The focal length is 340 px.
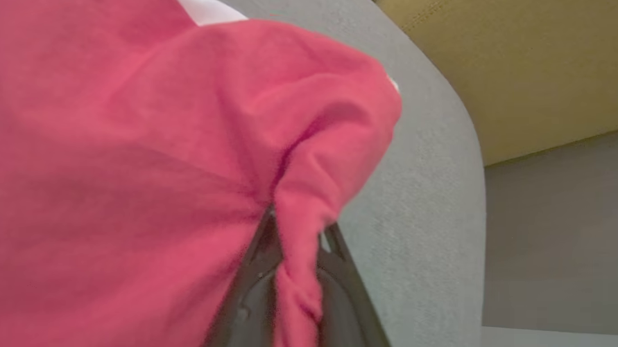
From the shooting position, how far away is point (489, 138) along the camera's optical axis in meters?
0.48

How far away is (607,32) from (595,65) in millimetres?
39

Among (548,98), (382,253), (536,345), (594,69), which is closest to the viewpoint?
(382,253)

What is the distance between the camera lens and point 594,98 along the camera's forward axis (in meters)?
0.39

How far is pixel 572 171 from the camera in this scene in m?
0.47

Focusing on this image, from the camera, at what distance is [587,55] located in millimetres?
352

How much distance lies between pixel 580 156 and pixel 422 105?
0.32m

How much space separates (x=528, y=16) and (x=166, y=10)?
0.35m

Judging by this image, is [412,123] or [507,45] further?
[507,45]

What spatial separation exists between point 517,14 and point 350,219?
297 mm

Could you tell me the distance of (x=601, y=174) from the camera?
0.45 metres

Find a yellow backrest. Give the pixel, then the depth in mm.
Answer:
(576, 9), 322 mm

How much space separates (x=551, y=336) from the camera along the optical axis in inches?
23.08

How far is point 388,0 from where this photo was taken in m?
0.45

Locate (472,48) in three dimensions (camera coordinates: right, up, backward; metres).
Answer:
(0.180, 0.138, -0.386)

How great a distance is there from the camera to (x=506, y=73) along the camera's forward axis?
1.294ft

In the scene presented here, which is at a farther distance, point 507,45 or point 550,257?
point 550,257

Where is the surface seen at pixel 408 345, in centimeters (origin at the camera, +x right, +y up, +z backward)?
(5.9, -10.3, -20.2)
